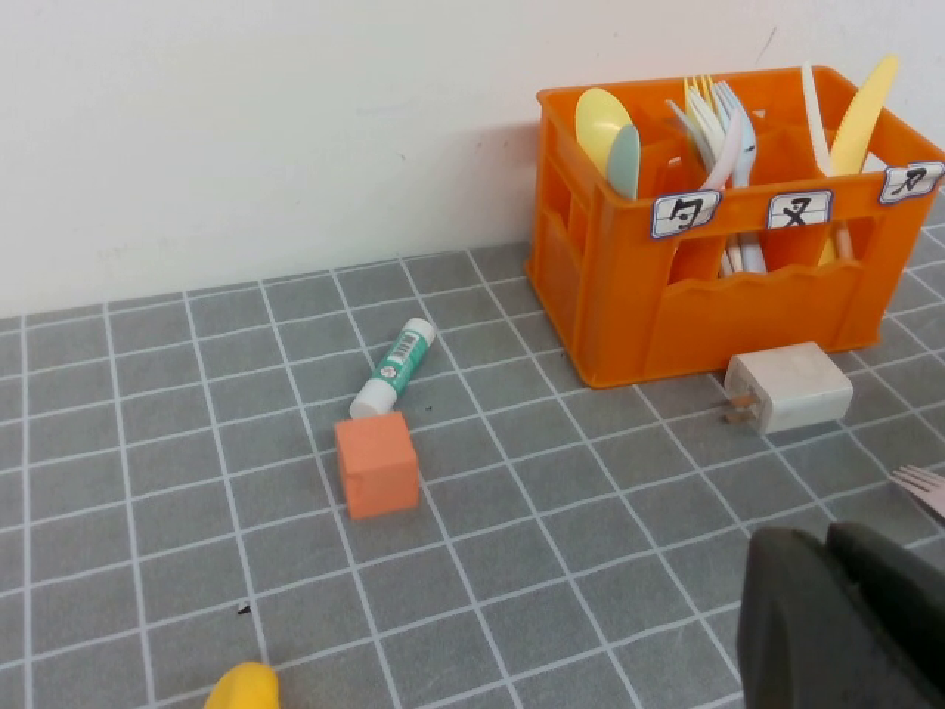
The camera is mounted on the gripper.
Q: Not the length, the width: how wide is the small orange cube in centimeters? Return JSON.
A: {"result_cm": 3.9}
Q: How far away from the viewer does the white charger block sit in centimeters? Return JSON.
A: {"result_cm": 51.6}
